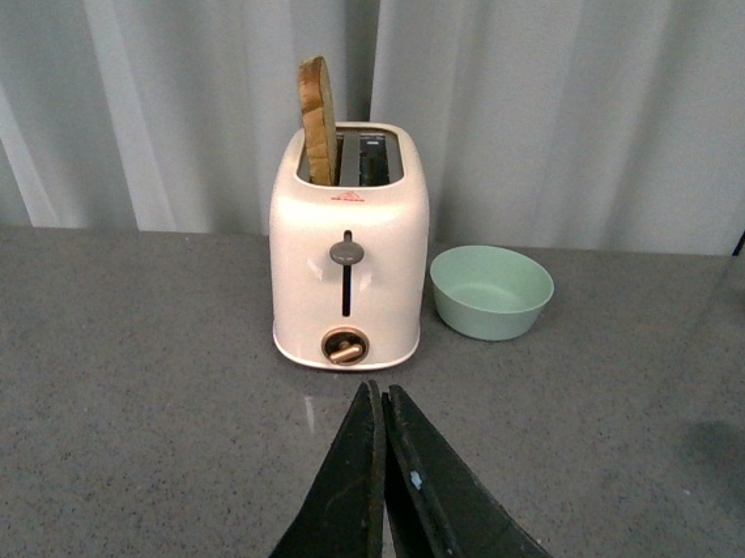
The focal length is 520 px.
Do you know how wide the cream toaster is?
about 12 cm
